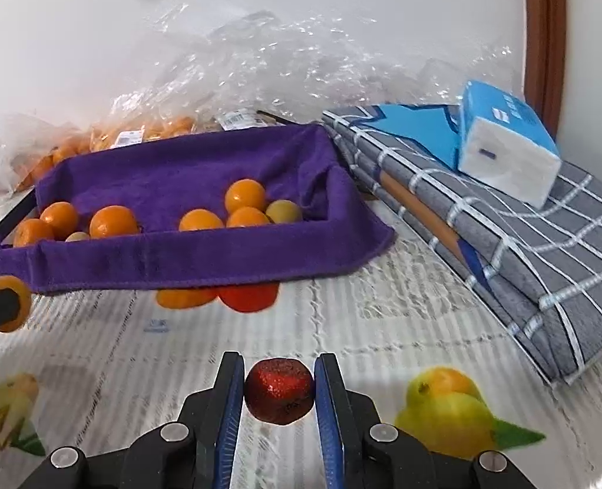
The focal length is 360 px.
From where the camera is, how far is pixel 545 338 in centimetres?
15.3

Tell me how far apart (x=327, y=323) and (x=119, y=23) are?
553 mm

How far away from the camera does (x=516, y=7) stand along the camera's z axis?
1.430 feet

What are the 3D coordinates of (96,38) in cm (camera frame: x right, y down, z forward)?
(-32.2, -34.4, 45.0)

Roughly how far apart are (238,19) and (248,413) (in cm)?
52.1

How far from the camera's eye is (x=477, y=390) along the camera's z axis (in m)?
0.156

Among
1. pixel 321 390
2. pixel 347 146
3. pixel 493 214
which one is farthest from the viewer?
pixel 347 146

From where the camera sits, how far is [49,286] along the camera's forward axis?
0.742ft

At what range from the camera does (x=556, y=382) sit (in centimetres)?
14.5

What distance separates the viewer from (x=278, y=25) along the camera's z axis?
0.463 metres

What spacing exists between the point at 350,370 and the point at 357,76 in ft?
1.374

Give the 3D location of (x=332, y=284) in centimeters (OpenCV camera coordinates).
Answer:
(2.0, 2.5, 22.8)

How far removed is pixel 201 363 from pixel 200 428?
0.364 feet

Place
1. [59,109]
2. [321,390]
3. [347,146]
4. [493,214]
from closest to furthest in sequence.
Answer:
[321,390], [493,214], [347,146], [59,109]

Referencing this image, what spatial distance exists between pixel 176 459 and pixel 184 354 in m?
0.128

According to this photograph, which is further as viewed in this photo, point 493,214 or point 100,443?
point 493,214

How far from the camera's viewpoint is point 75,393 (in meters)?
0.163

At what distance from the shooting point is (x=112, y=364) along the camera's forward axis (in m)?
0.181

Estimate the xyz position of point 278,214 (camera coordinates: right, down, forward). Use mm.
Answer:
(-16, -21, 254)

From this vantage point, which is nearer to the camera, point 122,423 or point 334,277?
point 122,423

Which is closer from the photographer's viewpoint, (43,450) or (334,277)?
(43,450)

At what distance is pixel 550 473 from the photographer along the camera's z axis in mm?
110

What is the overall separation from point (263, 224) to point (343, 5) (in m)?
0.418
